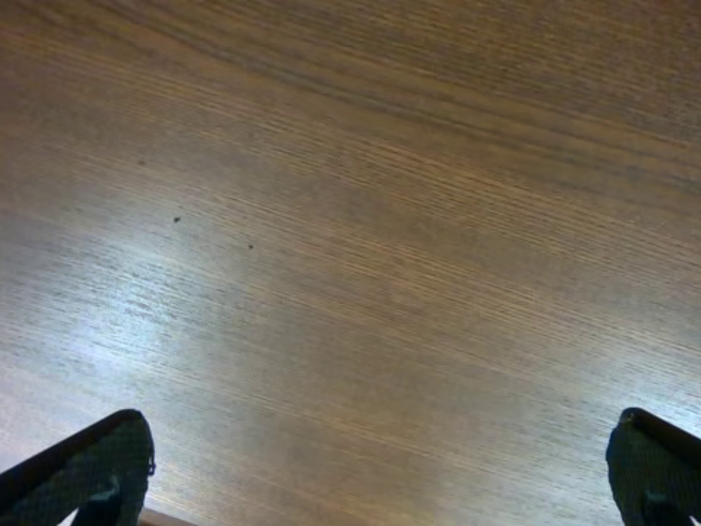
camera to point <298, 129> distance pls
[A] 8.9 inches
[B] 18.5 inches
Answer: A
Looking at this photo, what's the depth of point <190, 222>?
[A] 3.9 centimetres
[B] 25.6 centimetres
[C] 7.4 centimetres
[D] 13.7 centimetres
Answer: B
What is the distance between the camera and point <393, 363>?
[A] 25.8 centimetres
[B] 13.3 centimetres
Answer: A
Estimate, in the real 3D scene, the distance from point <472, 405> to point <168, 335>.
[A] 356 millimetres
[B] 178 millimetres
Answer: B
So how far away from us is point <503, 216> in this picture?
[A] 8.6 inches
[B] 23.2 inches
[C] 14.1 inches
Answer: A
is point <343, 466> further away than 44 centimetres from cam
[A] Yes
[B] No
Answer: B
